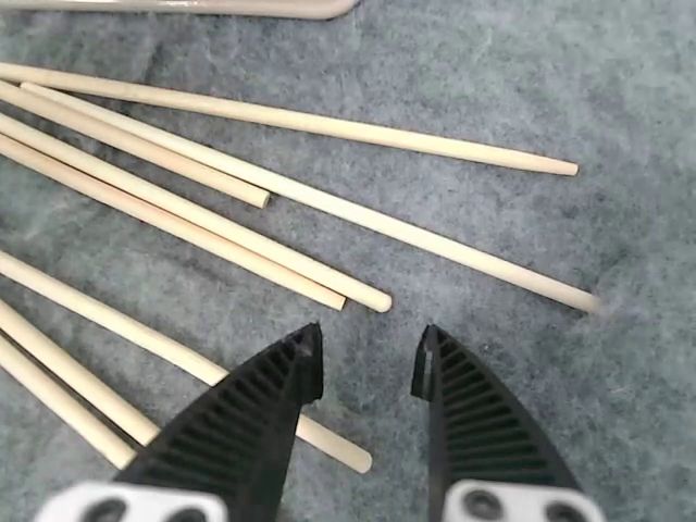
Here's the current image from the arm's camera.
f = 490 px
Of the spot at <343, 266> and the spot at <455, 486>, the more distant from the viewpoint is the spot at <343, 266>.
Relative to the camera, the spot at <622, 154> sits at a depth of 0.17 m.
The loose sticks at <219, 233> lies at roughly 0.15 m from the camera.
